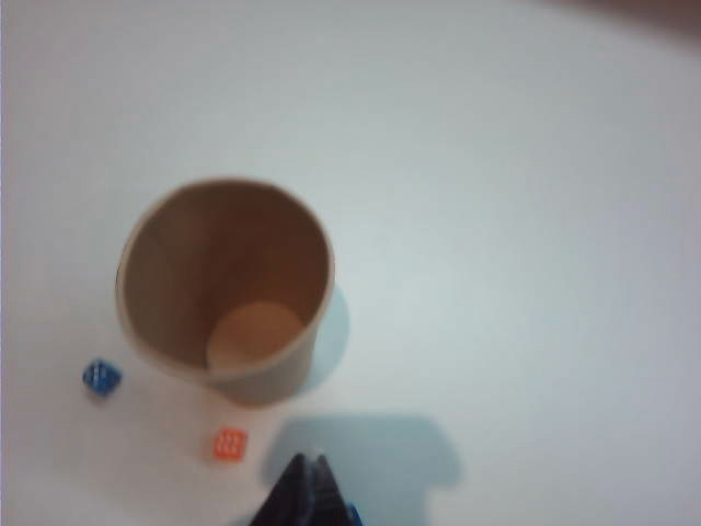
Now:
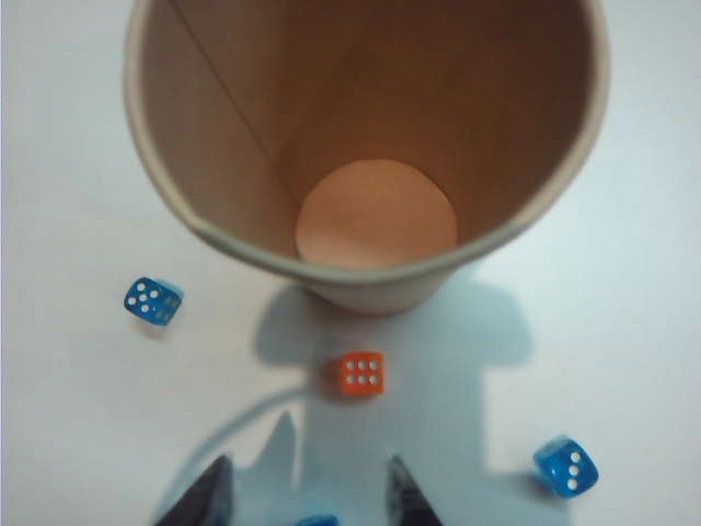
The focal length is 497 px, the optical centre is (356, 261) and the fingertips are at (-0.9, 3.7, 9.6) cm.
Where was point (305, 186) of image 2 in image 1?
[216, 319]
